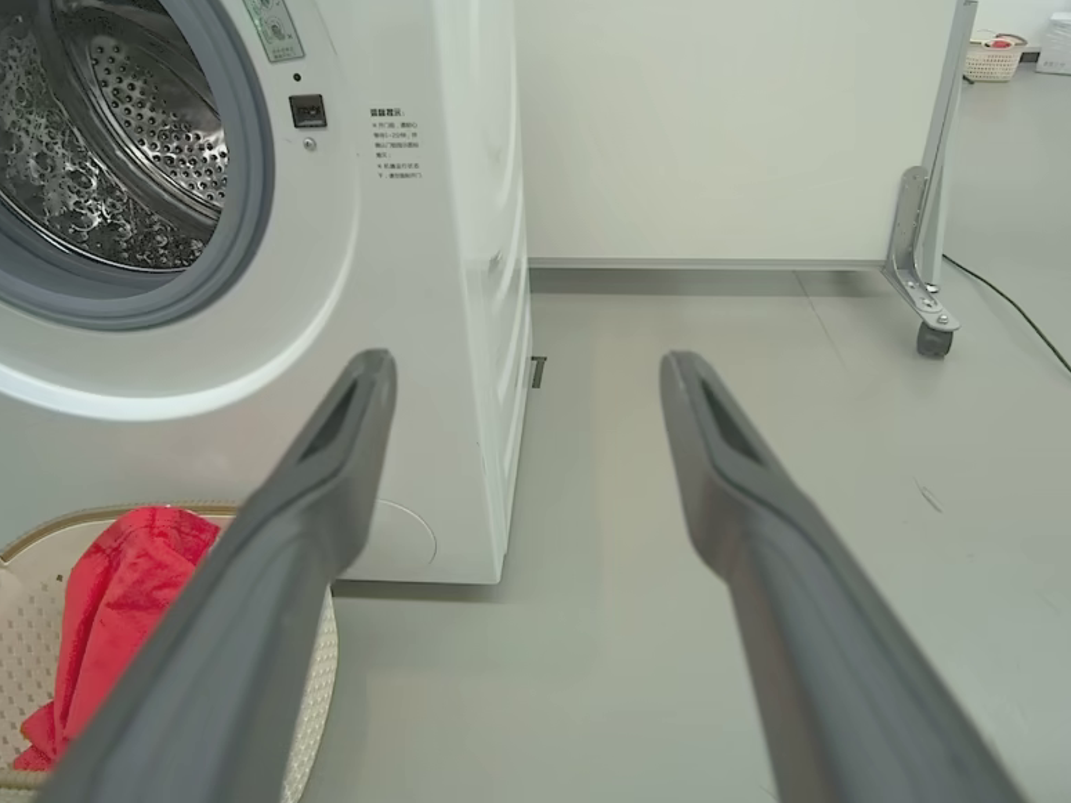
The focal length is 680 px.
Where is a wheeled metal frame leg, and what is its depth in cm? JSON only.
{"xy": [910, 284], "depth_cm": 104.8}
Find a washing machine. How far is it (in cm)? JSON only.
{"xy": [241, 90], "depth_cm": 44.0}
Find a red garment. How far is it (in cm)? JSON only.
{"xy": [136, 567], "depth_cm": 51.6}
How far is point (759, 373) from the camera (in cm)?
97.1
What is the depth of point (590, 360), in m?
1.037
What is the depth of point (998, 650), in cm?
58.1
